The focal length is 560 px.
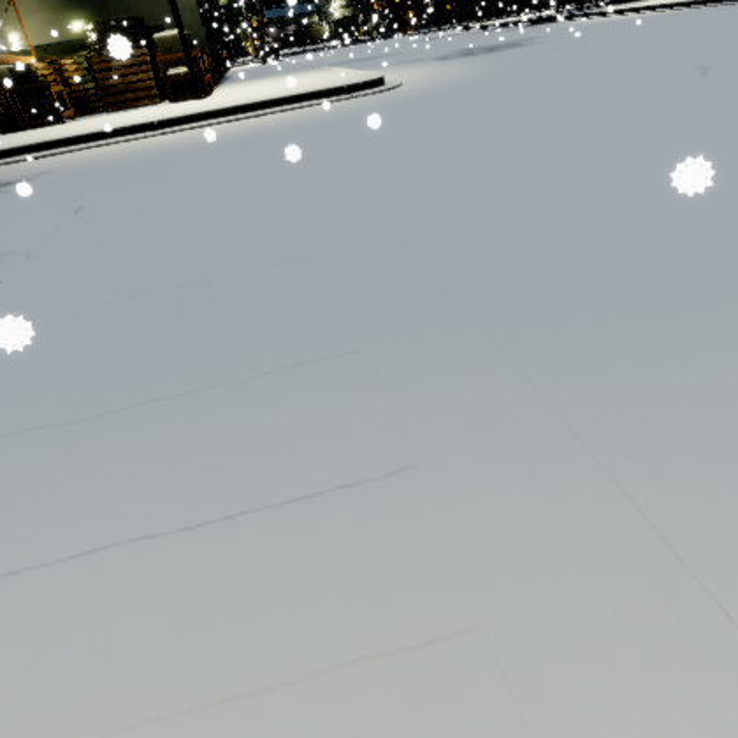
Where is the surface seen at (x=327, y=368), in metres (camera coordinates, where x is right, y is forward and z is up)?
(-0.17, 2.40, 0.00)

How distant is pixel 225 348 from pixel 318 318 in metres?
0.48

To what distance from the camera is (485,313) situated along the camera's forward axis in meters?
2.62

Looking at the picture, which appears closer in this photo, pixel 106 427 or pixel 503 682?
pixel 503 682

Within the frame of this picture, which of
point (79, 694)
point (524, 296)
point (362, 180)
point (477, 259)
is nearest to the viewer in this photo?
point (79, 694)

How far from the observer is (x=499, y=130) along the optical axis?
6421mm

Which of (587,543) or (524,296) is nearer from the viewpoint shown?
(587,543)

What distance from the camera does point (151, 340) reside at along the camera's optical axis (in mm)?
2969

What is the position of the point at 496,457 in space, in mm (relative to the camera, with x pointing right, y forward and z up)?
(403, 1765, -279)

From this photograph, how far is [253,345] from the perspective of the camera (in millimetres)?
2710

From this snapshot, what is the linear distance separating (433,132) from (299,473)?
20.4 feet

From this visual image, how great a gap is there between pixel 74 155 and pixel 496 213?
1045 cm

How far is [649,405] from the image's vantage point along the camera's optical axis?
186 centimetres

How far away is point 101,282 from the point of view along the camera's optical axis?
12.9 feet

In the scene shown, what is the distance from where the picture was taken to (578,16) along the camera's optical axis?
30.8m

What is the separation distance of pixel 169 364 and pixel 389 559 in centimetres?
164

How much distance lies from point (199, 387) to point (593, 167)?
3648 mm

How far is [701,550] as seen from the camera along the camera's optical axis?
1361 mm

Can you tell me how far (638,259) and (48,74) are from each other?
2358 centimetres

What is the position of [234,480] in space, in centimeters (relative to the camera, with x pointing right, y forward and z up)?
(-45, 189, -37)

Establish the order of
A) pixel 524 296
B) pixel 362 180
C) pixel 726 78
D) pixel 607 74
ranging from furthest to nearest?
1. pixel 607 74
2. pixel 726 78
3. pixel 362 180
4. pixel 524 296

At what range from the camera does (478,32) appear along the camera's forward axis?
3762 centimetres
